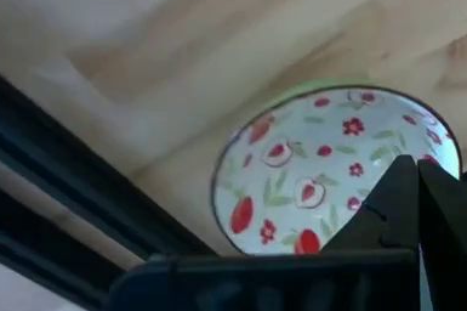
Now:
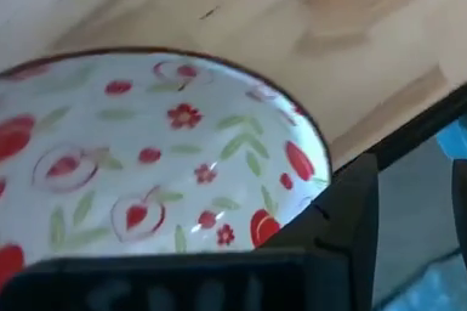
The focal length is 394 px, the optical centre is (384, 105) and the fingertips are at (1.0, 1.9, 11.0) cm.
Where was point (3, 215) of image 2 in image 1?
[247, 177]
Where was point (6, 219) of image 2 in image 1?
[248, 180]
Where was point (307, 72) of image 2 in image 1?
[439, 104]
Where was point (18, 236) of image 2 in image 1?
[252, 193]
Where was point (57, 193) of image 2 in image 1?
[271, 168]
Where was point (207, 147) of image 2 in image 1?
[361, 151]
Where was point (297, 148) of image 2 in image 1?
[435, 161]
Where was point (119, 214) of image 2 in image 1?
[298, 189]
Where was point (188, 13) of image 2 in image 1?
[369, 56]
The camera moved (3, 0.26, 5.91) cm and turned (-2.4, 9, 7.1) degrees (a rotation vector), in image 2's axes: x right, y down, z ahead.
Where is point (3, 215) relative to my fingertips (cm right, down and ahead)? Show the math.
In image 1: (247, 177)
Lens distortion: small
Corrected for the turn = (247, 177) rotated by (2.4, -9, -7.1) degrees = (184, 186)
Disparity in x = 184 - 3 = 181 px
Pixels from centre = 184 - 384 = -200 px
Depth = (focal length * move right - pixels from centre * move ahead) / disparity = (394 * 3 - (-200) * 5.91) / 181 = (1182 - (-1182)) / 181 = 2364 / 181 = 13.1 cm
Right of the camera = (x - centre x) * depth / focal length = (3 - 384) * 13.1 / 394 = -12.7 cm
Down from the camera = (y - centre y) * depth / focal length = (215 - 105) * 13.1 / 394 = 3.7 cm
From the fingertips = (right, down, depth) - fingertips = (-12.7, 3.7, 13.1) - (1.0, 1.9, 11.0) = (-13.7, 1.8, 2.1) cm
Would closing now pinch that exact spot? no
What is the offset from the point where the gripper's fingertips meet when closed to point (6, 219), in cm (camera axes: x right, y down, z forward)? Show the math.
In image 1: (248, 180)
Lens distortion: small
Corrected for the turn = (248, 180) rotated by (2.4, -9, -7.1) degrees = (186, 189)
Disparity in x = 186 - 6 = 180 px
Pixels from centre = 186 - 384 = -198 px
Depth = (focal length * move right - pixels from centre * move ahead) / disparity = (394 * 3 - (-198) * 5.91) / 180 = (1182 - (-1170.18)) / 180 = 2352.18 / 180 = 13.1 cm
Right of the camera = (x - centre x) * depth / focal length = (6 - 384) * 13.1 / 394 = -12.6 cm
Down from the camera = (y - centre y) * depth / focal length = (219 - 105) * 13.1 / 394 = 3.8 cm
From the fingertips = (right, down, depth) - fingertips = (-12.6, 3.8, 13.1) - (1.0, 1.9, 11.0) = (-13.6, 1.9, 2.1) cm
Would closing now pinch that exact spot? no
